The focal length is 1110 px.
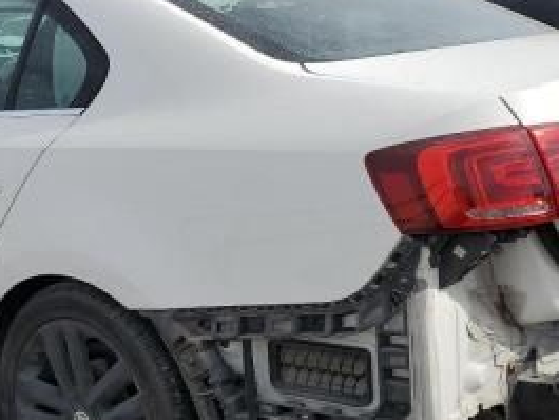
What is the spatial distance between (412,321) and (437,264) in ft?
0.42

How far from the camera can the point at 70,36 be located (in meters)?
2.98

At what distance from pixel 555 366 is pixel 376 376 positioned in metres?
0.44

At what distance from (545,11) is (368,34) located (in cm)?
803

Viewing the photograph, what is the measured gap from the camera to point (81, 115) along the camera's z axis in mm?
2849

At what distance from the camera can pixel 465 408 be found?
94.3 inches

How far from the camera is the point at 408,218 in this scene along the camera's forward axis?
2283 mm

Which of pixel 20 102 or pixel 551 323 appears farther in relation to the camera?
pixel 20 102

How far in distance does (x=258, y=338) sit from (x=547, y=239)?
0.65m

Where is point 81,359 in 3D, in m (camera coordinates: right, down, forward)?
(-0.52, 0.39, 2.85)

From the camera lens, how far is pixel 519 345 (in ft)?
8.16

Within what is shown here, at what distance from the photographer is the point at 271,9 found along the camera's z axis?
2957 mm

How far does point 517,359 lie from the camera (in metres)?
2.49

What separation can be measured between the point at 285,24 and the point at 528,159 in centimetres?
82

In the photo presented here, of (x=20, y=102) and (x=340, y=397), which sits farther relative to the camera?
(x=20, y=102)

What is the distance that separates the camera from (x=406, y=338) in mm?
2326

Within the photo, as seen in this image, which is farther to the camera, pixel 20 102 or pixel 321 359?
pixel 20 102

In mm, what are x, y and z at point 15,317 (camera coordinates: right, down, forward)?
(-722, 295, 2987)

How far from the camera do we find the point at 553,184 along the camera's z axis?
234 centimetres

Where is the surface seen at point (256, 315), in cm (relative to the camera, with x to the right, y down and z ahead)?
(-5, 23, 247)

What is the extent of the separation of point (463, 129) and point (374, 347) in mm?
485
